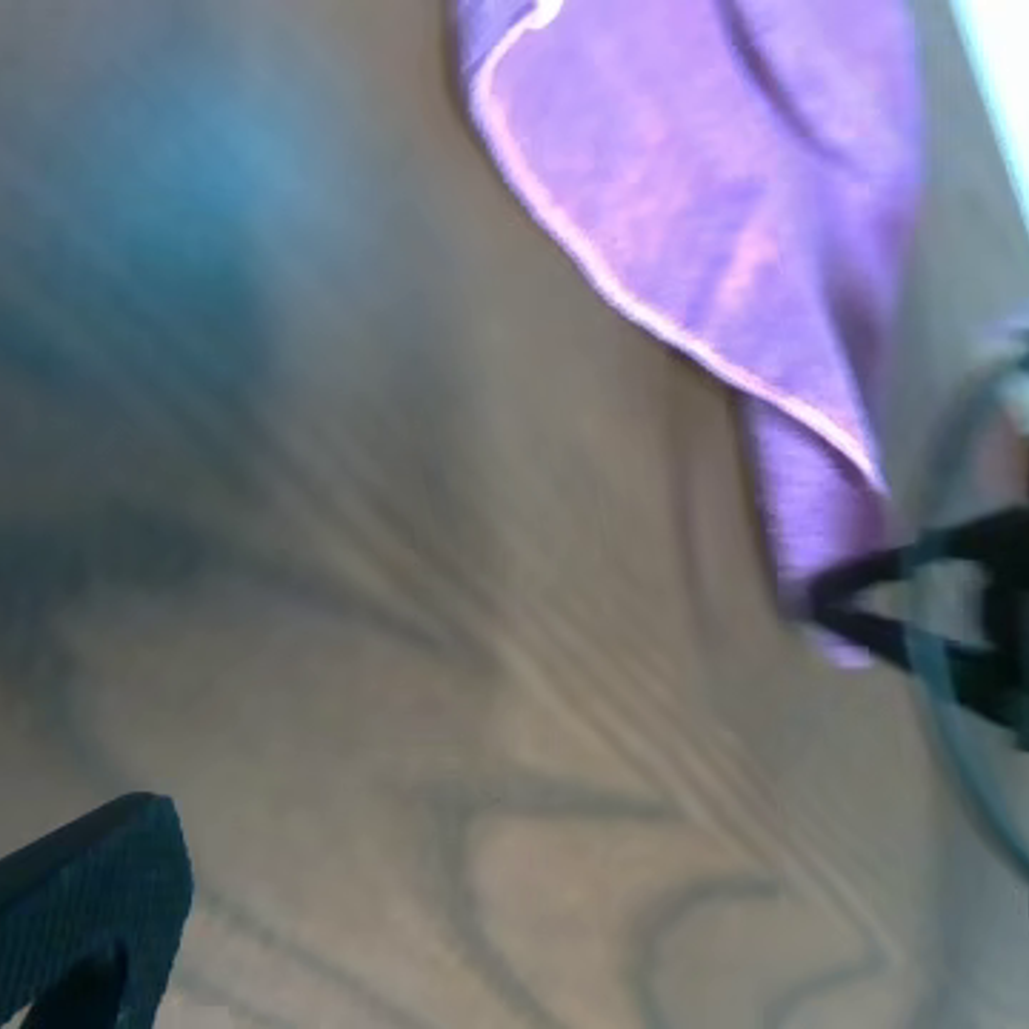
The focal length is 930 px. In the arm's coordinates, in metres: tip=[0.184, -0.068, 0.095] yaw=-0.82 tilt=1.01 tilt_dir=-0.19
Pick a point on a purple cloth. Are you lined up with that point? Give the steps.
Purple cloth: pixel (698, 124)
Going straight down, the gripper lands at: (95, 726)
Gap right in the image: about 0.178 m
Gap up in the image: about 0.180 m
Image right, in the arm's axes = (cos(yaw), sin(yaw)) = (cos(-0.82), sin(-0.82)) = (0.682, -0.731)
Image up, in the arm's axes = (-sin(yaw), cos(yaw)) = (0.731, 0.682)
Move = gap right * image right + gap up * image up = 0.178 * (0.682, -0.731) + 0.180 * (0.731, 0.682) = (0.253, -0.007) m
Target = tip + move = (0.184, -0.068) + (0.253, -0.007) = (0.437, -0.075) m
Length of the move = sqrt(0.253^2 + (-0.007)^2) = 0.253 m
Lined up (within 0.02 m)? 0.253 >= 0.02, so no
